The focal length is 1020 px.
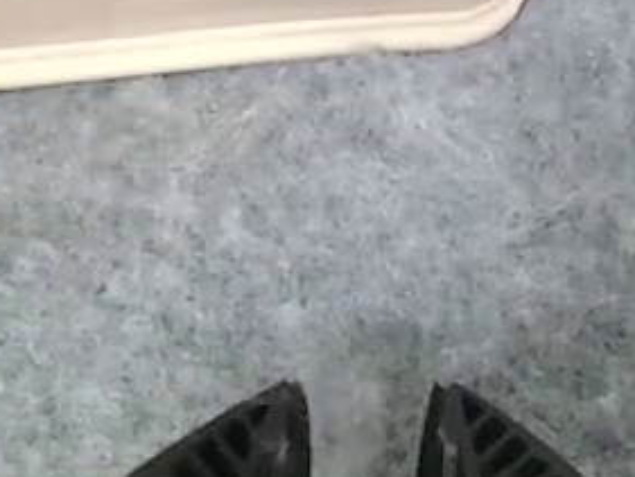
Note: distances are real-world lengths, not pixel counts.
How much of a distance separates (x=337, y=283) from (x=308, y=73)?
3.5cm

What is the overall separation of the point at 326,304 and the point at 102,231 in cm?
3.6

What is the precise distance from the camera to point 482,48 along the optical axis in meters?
0.173

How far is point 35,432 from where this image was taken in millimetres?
149

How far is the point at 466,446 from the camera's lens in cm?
12.0

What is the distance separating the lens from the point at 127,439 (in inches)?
5.92

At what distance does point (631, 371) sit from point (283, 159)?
66 mm

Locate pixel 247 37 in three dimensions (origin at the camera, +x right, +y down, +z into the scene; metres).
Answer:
(-0.011, -0.032, 0.162)

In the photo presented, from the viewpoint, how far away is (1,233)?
0.156 metres

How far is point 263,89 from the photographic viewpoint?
166mm

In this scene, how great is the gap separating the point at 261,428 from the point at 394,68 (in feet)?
0.239

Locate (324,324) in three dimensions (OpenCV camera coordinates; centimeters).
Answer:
(0.1, 1.3, 15.8)

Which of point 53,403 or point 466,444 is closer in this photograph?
point 466,444

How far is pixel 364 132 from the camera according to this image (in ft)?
0.546

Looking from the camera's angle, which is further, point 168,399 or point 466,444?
point 168,399

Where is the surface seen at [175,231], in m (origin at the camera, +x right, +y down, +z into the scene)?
(-0.022, -0.001, 0.159)

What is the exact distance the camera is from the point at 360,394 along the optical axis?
0.510ft

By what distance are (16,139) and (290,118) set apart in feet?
0.138

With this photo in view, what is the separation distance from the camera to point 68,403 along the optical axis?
0.494 feet

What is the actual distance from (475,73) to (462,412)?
0.067 meters

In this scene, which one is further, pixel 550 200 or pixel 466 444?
pixel 550 200
